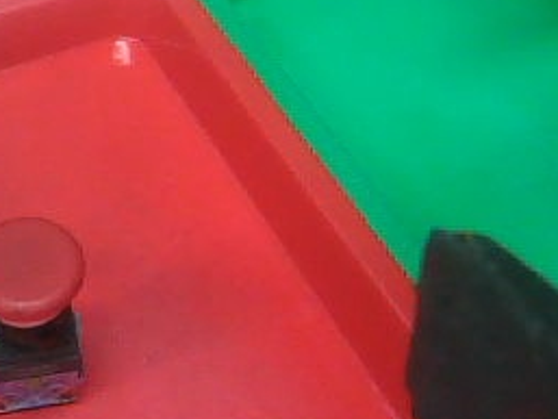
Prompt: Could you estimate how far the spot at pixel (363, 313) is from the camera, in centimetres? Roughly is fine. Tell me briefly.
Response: The camera is separated from the spot at pixel (363, 313) by 43 centimetres.

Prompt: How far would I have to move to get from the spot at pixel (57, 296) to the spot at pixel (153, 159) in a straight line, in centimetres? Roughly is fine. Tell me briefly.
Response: Between the spot at pixel (57, 296) and the spot at pixel (153, 159), the distance is 14 centimetres.

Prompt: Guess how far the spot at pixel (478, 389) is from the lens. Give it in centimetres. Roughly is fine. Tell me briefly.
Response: The spot at pixel (478, 389) appears at a camera distance of 10 centimetres.

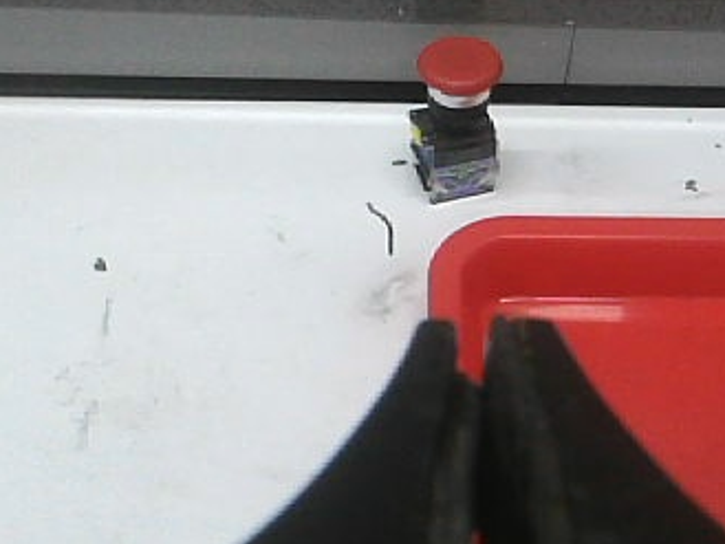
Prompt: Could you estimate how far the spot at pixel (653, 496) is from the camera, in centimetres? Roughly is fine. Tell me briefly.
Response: The camera is separated from the spot at pixel (653, 496) by 8 centimetres.

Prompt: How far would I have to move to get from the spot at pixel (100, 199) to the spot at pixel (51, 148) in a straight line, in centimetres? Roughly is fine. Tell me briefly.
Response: Between the spot at pixel (100, 199) and the spot at pixel (51, 148), the distance is 5 centimetres.

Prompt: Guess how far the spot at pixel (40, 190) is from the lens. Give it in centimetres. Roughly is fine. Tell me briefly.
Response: The spot at pixel (40, 190) appears at a camera distance of 53 centimetres.

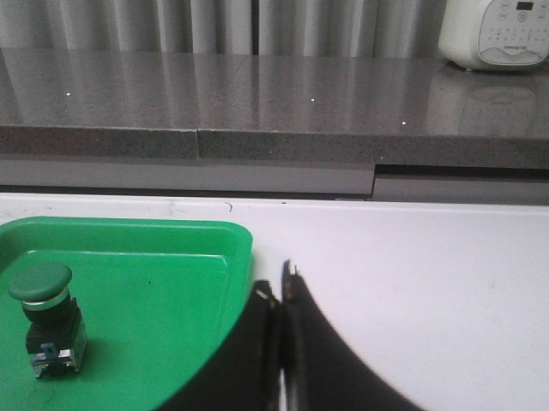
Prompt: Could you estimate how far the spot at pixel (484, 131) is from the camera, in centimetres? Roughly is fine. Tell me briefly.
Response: The camera is separated from the spot at pixel (484, 131) by 52 centimetres.

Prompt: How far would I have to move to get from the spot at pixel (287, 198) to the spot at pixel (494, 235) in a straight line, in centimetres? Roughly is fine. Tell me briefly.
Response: Between the spot at pixel (287, 198) and the spot at pixel (494, 235), the distance is 25 centimetres.

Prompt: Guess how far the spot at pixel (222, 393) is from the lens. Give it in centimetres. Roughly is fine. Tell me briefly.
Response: The spot at pixel (222, 393) appears at a camera distance of 6 centimetres.

